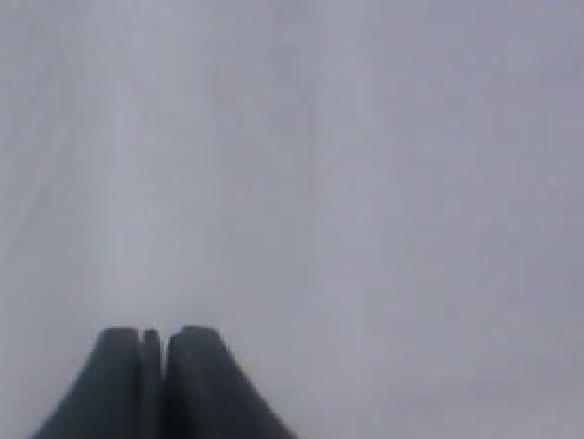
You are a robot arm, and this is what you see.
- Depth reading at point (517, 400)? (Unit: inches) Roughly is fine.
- It's roughly 36 inches from the lens.
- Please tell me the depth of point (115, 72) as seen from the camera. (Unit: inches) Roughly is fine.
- Estimated at 26 inches.
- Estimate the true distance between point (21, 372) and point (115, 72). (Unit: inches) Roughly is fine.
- Roughly 9 inches in a straight line.
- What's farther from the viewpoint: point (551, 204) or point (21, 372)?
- I think point (551, 204).
